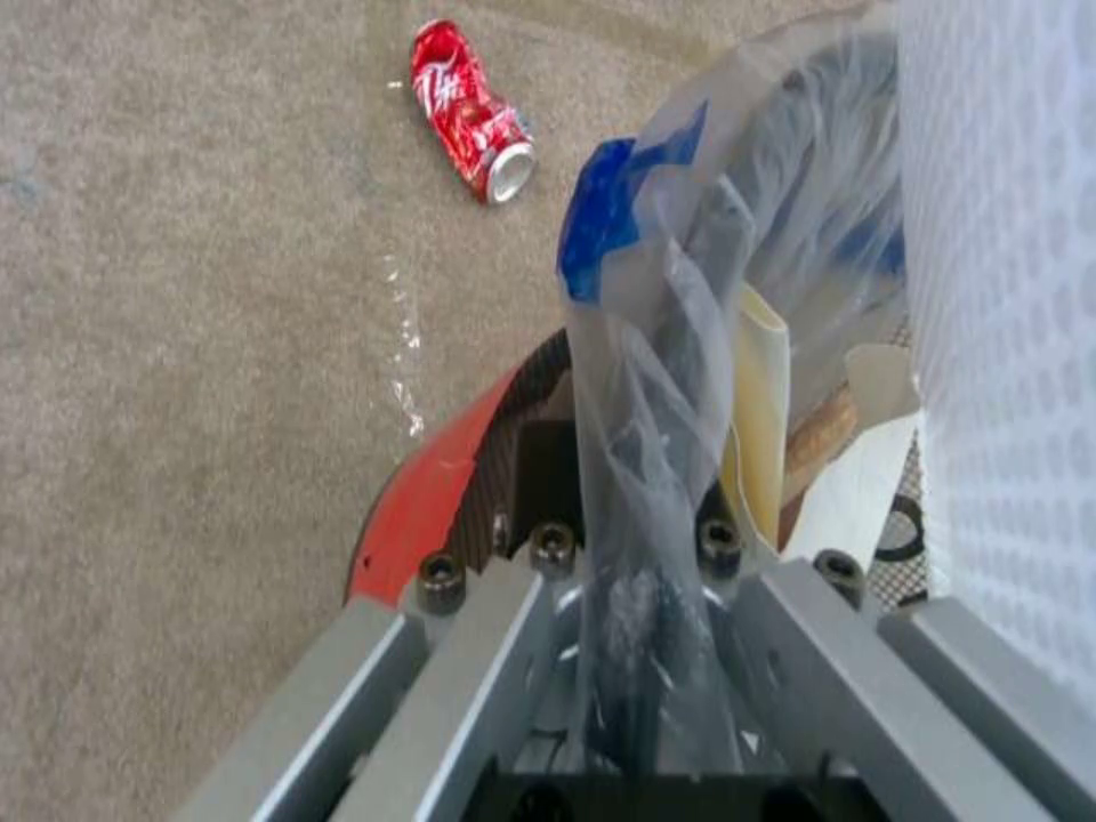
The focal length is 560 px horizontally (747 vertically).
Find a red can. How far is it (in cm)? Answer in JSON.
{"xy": [481, 129], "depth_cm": 50.2}
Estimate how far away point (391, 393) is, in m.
0.443
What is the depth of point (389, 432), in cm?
43.4
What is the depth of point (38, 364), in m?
0.368
